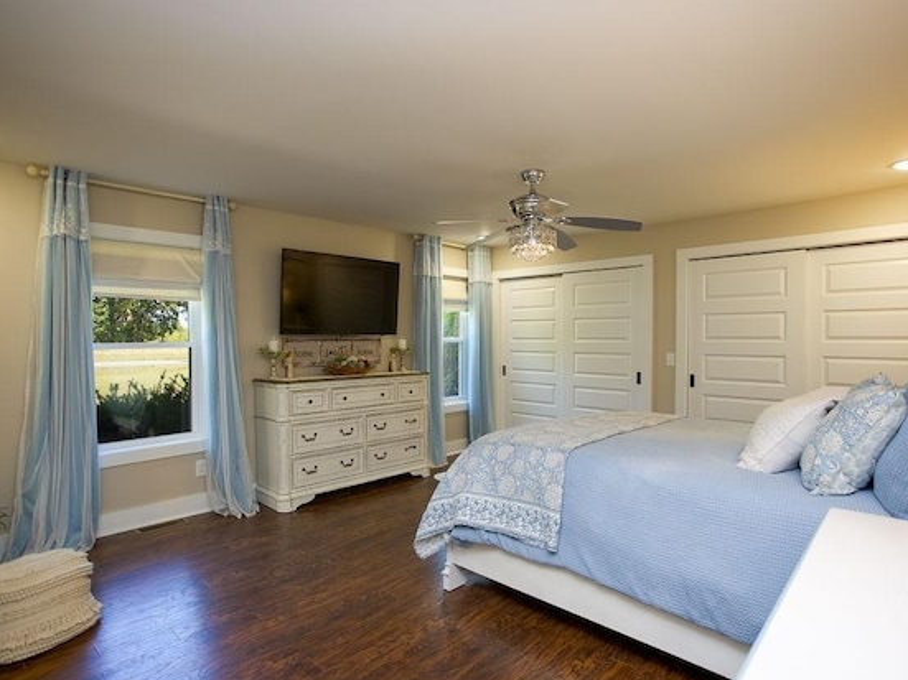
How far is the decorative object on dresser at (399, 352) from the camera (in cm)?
513.5
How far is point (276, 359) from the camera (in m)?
4.316
